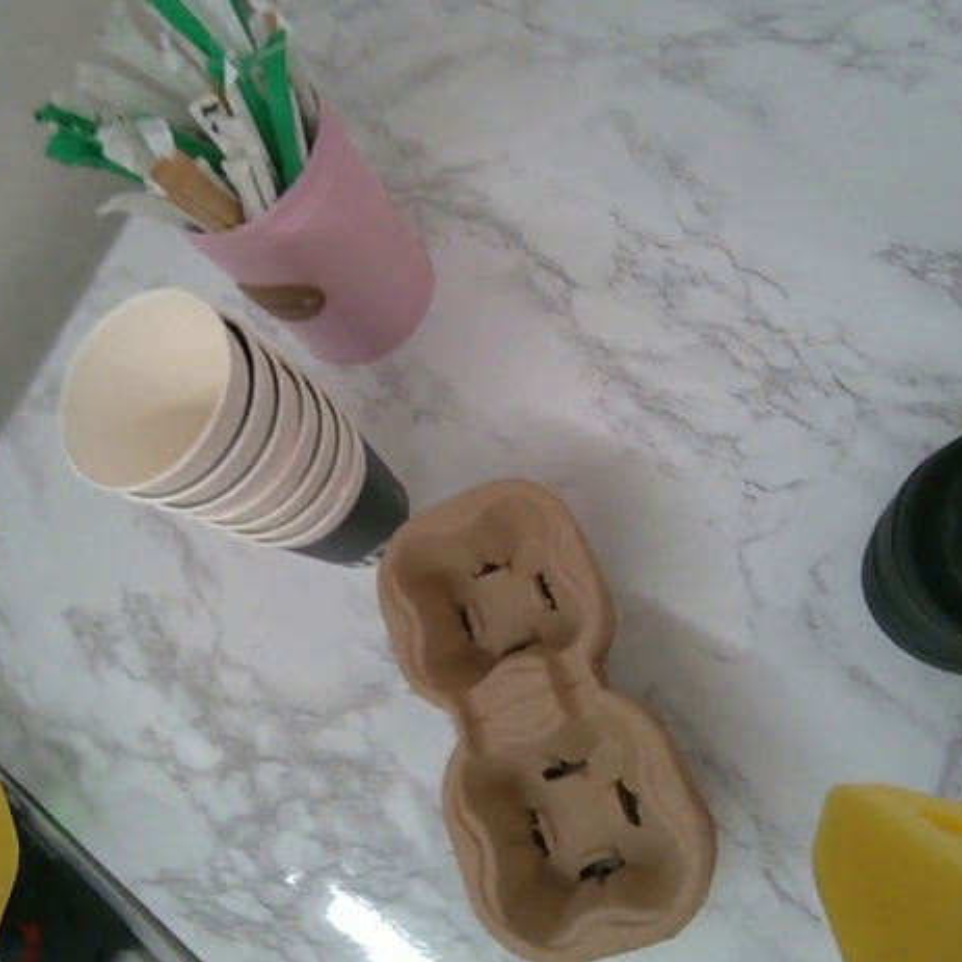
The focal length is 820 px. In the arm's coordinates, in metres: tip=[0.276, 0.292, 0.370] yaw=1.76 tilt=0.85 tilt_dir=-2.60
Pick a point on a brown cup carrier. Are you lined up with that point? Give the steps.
Brown cup carrier: pixel (572, 809)
Going straight down, the gripper lands at: (664, 814)
Error right in the image ~ -0.046 m
Error up in the image ~ 0.002 m
Image right, in the arm's axes = (cos(yaw), sin(yaw)) = (cos(1.76), sin(1.76)) = (-0.188, 0.982)
Image up, in the arm's axes = (-sin(yaw), cos(yaw)) = (-0.982, -0.188)
Move = error right * image right + error up * image up = -0.046 * (-0.188, 0.982) + 0.002 * (-0.982, -0.188) = (0.007, -0.046) m
Goal = tip + move = (0.276, 0.292) + (0.007, -0.046) = (0.283, 0.246) m
Distance to move = sqrt(0.007**2 + (-0.046)**2) = 0.047 m
Lined up (within 0.02 m)? 0.047 >= 0.02, so no
